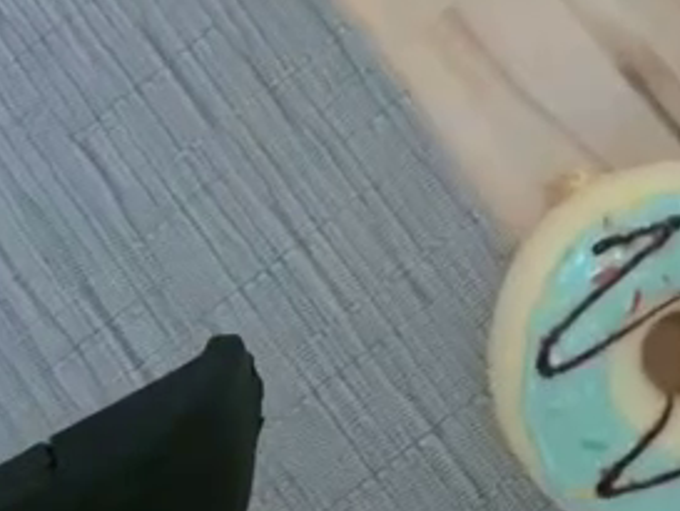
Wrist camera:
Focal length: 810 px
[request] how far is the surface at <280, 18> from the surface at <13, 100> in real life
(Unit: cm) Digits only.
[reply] 6.9
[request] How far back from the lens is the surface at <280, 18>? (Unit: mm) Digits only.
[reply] 201
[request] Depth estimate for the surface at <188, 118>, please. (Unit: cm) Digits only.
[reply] 20.4
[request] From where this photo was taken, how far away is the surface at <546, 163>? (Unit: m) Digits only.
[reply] 0.191
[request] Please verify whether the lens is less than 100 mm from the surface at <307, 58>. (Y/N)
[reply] N
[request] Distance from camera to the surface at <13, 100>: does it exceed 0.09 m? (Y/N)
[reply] Y
